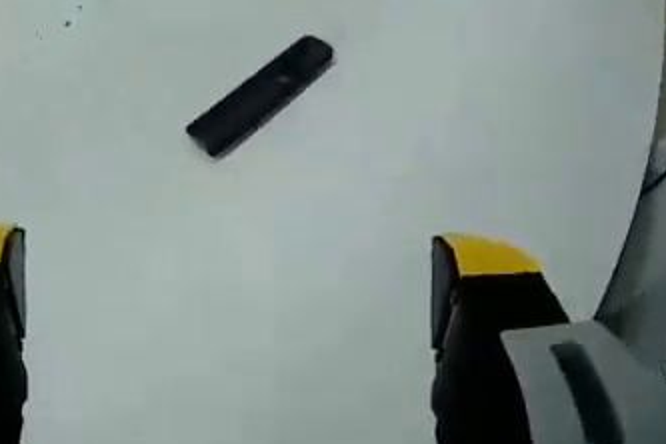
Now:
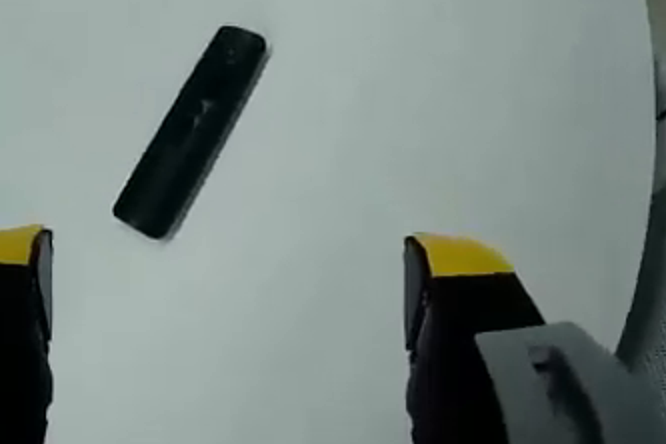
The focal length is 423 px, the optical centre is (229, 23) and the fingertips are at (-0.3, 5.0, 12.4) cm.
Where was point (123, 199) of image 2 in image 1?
[196, 123]
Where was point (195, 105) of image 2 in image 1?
[270, 77]
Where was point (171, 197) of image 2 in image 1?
[233, 131]
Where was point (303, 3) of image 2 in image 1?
[374, 37]
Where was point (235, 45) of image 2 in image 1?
[311, 49]
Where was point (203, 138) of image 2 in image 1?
[269, 100]
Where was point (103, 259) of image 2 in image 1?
[164, 163]
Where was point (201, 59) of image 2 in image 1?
[284, 51]
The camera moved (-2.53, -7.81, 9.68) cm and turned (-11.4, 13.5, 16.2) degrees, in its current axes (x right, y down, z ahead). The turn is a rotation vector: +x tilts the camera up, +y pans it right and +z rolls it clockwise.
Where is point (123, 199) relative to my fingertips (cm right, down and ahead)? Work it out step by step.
In image 1: (196, 123)
Lens distortion: too large to triangulate
Depth ≈ 24.0 cm
Right of the camera ≈ -6.6 cm
Down from the camera ≈ 10.9 cm
Offset = (right, down, depth) - fingertips = (-6.6, 10.9, 24.0) - (-0.3, 5.0, 12.4) = (-6.3, 5.9, 11.6) cm
If I closed now, would that point be between the fingertips? no
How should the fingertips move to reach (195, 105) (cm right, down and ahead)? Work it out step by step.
In image 1: (270, 77)
Lens distortion: small
Corrected for the turn = (270, 77) rotated by (11.4, -13.5, -16.2) degrees = (172, -6)
Parallax in y = -6 - 105 = -111 px
Pixels from centre = -6 - 23 = -29 px
Depth = (focal length · move down - pixels from centre · move ahead) / parallax = (423 · (-7.81) - (-29) · 9.68) / (-111) = (-3303.63 - (-280.72)) / (-111) = -3022.91 / (-111) = 27.2 cm
Right of the camera = (x - centre x) · depth / focal length = (195 - 229) · 27.2 / 423 = -2.2 cm
Down from the camera = (y - centre y) · depth / focal length = (105 - 23) · 27.2 / 423 = 5.3 cm
Offset = (right, down, depth) - fingertips = (-2.2, 5.3, 27.2) - (-0.3, 5.0, 12.4) = (-1.9, 0.3, 14.8) cm
If I closed now, would that point be between the fingertips? no
